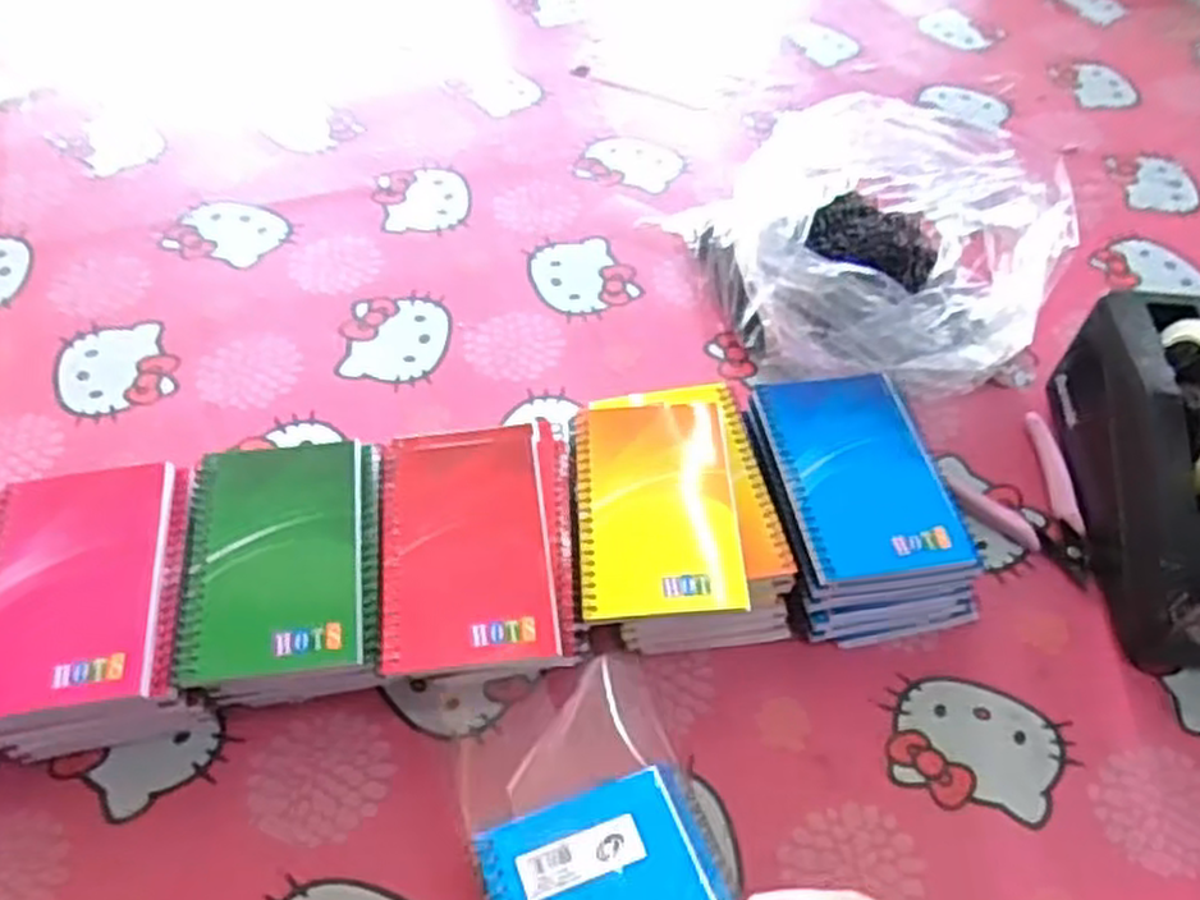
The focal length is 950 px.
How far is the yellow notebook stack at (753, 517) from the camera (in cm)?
52.5
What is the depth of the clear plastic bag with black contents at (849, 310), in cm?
63.0
